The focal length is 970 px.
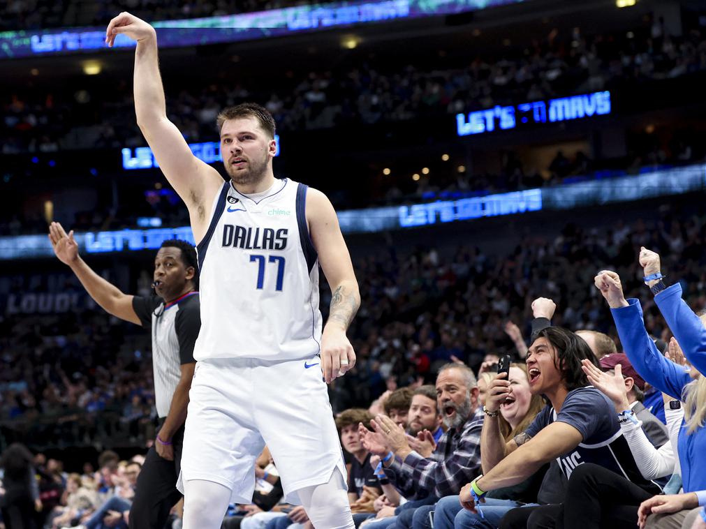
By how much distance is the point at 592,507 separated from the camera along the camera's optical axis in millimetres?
4386

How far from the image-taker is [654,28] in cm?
2587

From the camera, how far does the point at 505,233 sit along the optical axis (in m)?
27.3

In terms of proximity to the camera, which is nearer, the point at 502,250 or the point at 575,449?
the point at 575,449

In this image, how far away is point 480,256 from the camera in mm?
25273

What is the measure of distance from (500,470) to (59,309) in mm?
26926

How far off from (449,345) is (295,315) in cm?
1577

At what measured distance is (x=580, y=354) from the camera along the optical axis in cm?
487

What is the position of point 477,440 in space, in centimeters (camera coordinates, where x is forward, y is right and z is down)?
(568, 73, 103)

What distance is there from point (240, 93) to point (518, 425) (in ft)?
85.7

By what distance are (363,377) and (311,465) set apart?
1459 cm

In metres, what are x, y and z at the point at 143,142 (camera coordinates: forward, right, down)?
(29.02, -6.28, -3.67)

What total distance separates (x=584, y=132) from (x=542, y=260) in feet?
19.9

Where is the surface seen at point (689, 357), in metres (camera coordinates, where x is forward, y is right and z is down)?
(3.88, 1.34, 0.37)

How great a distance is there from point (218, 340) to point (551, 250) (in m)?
20.5

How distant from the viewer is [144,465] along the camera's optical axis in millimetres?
5484

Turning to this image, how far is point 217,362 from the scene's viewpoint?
3807 millimetres

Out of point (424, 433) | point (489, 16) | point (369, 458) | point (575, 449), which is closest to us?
point (575, 449)

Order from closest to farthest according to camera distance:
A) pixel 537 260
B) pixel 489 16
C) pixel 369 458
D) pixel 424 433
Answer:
pixel 424 433
pixel 369 458
pixel 537 260
pixel 489 16

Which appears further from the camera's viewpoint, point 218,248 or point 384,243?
point 384,243

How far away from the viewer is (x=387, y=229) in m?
27.3

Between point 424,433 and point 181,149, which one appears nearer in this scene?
point 181,149

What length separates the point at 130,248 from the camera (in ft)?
94.0
